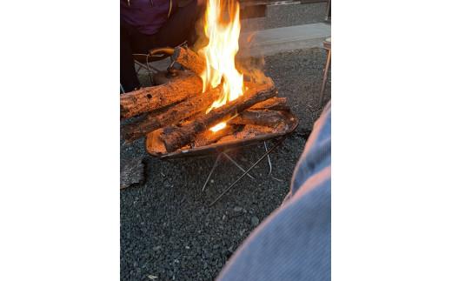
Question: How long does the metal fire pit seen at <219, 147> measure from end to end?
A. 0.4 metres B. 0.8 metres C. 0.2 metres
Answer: A

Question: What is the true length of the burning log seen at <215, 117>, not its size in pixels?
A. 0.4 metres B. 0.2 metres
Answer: A

